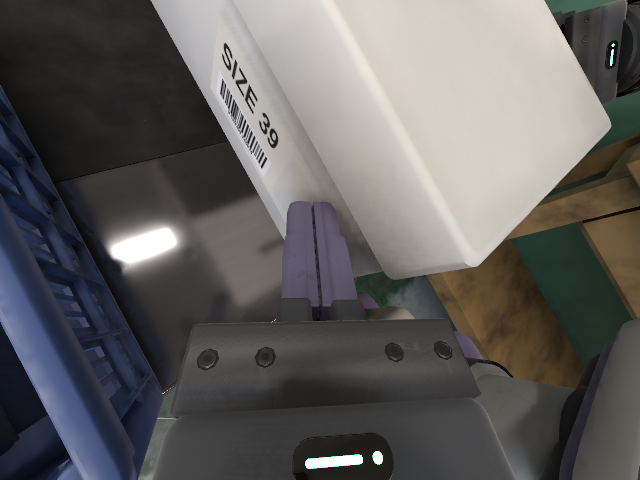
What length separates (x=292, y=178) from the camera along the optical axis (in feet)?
0.455

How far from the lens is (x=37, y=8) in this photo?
0.938 ft

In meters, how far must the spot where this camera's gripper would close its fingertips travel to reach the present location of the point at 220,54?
0.099

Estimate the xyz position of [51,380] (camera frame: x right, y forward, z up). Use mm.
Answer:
(-98, 97, -51)

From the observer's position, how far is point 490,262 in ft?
3.971

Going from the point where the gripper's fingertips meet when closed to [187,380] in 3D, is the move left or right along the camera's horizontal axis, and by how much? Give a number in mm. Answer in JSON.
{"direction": "left", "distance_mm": 24}

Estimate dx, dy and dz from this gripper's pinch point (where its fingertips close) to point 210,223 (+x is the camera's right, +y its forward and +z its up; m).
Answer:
(-0.120, 0.173, 0.006)

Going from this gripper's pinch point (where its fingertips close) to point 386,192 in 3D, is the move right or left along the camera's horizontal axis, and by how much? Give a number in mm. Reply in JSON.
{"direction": "right", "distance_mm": 27}

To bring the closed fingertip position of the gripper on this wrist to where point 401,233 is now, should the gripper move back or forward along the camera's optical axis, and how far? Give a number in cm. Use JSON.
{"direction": "back", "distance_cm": 3.9}

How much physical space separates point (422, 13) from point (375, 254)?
0.092 meters

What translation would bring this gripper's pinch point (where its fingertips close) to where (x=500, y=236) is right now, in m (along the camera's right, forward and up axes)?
(0.062, -0.044, -0.011)

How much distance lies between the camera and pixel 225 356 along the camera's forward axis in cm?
6.2

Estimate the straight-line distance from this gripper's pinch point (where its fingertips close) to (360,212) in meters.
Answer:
0.034

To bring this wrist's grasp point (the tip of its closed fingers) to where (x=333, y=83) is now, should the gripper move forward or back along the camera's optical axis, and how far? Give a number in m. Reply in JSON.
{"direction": "back", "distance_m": 0.044}

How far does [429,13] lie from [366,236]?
0.291ft

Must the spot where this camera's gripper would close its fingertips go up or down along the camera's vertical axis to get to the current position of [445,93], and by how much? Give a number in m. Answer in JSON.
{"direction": "up", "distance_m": 0.039}

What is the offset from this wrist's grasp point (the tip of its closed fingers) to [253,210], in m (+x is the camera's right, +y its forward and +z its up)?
(-0.077, 0.199, 0.024)

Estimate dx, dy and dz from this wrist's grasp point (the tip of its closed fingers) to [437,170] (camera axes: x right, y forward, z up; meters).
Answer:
(0.040, -0.049, 0.009)

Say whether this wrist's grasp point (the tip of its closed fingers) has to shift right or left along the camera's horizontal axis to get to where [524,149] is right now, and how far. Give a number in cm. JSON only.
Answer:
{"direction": "right", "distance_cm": 8.9}

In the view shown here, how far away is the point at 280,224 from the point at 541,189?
0.439 feet
